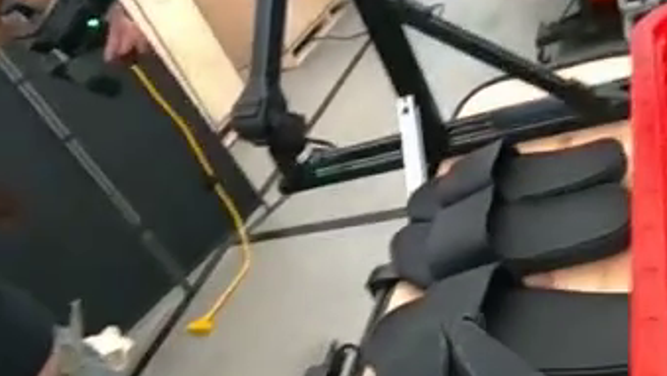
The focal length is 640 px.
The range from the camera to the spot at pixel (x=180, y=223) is 2.698 m.
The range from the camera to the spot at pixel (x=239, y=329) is 2.195 m.
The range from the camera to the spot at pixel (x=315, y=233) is 2.491 m.
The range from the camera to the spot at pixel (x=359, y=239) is 2.301 m.
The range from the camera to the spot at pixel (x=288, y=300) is 2.195 m.
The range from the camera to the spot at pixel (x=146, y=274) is 2.571 m.
